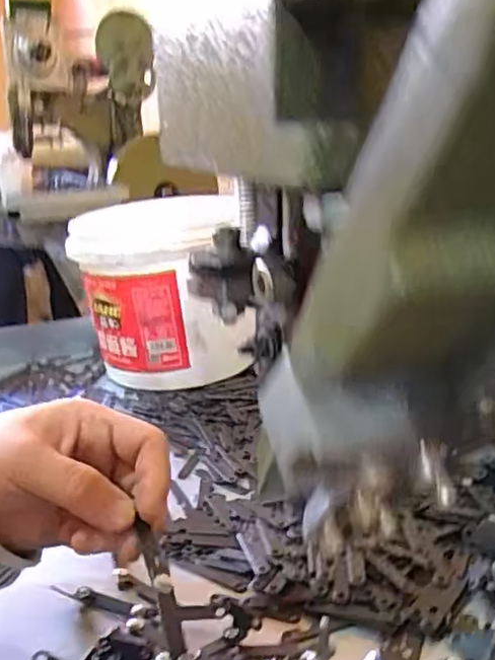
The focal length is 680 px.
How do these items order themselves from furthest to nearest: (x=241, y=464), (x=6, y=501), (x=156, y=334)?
(x=156, y=334)
(x=241, y=464)
(x=6, y=501)

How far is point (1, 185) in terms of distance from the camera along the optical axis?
7.407 feet

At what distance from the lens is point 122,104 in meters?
2.513

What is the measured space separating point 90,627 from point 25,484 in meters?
0.115

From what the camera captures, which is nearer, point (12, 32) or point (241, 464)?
point (241, 464)

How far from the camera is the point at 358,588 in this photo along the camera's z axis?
14.01 inches

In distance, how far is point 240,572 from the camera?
38.2 cm

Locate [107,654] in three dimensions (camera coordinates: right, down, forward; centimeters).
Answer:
(-6.8, 15.6, 30.7)

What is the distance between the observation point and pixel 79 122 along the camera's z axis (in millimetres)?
2547

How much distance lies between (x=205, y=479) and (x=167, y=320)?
0.619 feet

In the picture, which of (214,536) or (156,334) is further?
(156,334)

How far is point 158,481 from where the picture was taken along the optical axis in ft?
0.981

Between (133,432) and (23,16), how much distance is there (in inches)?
90.71

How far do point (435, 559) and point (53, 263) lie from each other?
2.482 metres

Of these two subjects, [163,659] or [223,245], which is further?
[163,659]

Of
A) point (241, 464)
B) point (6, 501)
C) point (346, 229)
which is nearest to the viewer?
point (346, 229)

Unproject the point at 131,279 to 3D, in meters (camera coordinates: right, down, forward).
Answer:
(-0.105, -0.044, 0.620)

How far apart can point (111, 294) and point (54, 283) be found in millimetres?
2164

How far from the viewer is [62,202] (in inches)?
85.67

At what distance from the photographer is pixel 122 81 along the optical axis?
8.038 feet

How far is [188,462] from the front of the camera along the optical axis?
1.698 ft

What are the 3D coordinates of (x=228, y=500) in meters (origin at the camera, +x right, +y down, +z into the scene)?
(-0.013, 0.118, 0.458)

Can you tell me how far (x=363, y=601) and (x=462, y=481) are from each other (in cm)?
14.6
